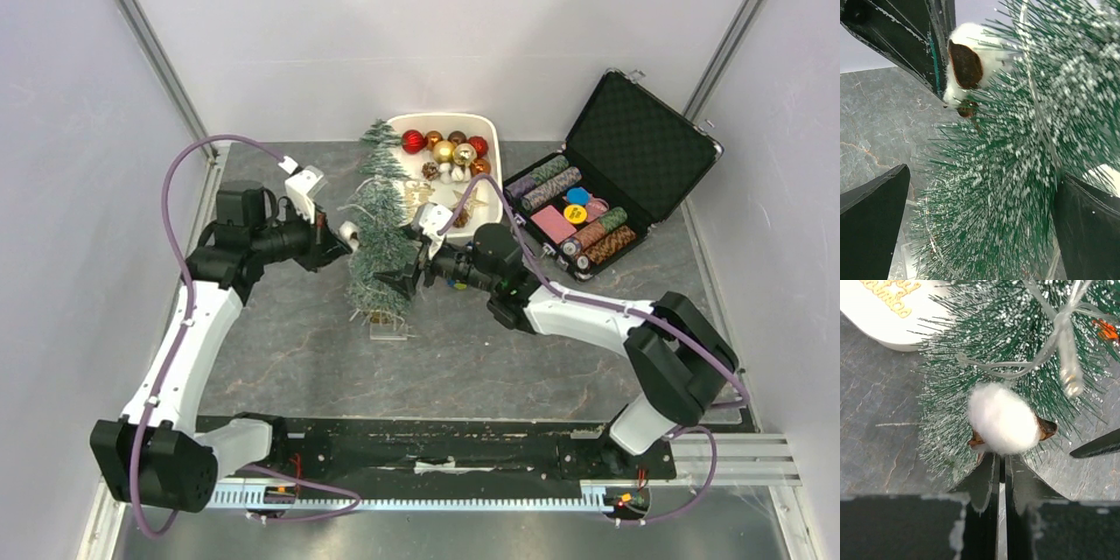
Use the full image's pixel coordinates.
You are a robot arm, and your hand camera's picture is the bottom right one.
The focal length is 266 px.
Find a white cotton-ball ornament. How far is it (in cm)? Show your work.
Pixel: (1002, 418)
Edge pixels: (1004, 386), (1011, 455)
Size in the image = √((1011 − 1004)² + (455 − 386)²) = 69 px
Real size ≈ 2.9 cm
Depth = focal length × real size ÷ size in the image = 266 × 2.9 ÷ 69 = 11.2 cm
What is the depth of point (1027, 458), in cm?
39.7
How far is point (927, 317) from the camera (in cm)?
39.7
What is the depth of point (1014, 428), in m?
0.107
